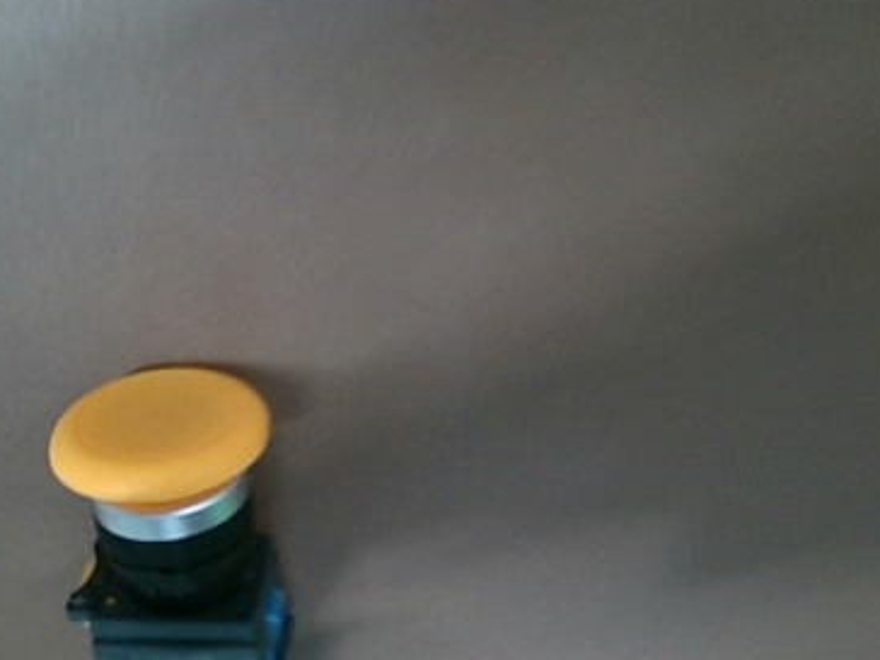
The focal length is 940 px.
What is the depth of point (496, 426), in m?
0.183
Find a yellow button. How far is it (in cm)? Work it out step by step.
Position in the image: (168, 436)
Endpoints: (51, 438), (267, 438)
Size in pixels = 267 - 51 = 216 px
Real size ~ 3.8 cm
Distance = focal length * real size / size in pixels = 940 * 3.8 / 216 = 16.5 cm
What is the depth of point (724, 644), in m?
0.202
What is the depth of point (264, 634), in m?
0.182
